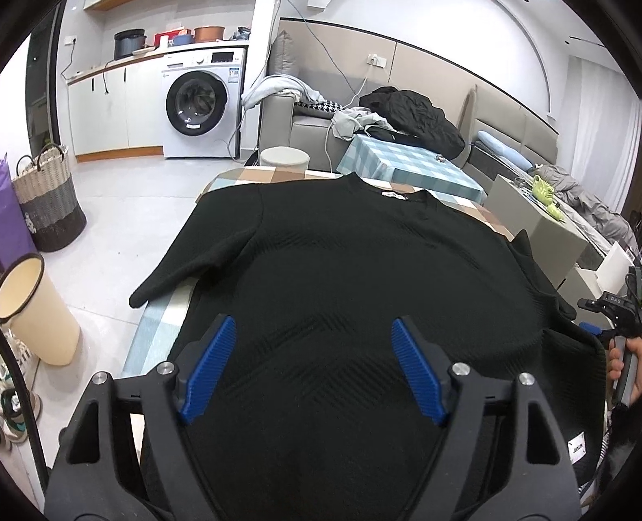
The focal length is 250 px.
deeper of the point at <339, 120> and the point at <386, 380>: The point at <339, 120>.
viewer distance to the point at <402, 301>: 0.33 m.
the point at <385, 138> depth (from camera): 1.53 m.
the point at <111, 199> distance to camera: 1.33 m.
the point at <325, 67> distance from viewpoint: 1.91 m.
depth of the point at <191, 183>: 1.59 m.
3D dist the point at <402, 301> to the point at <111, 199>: 1.99 m.
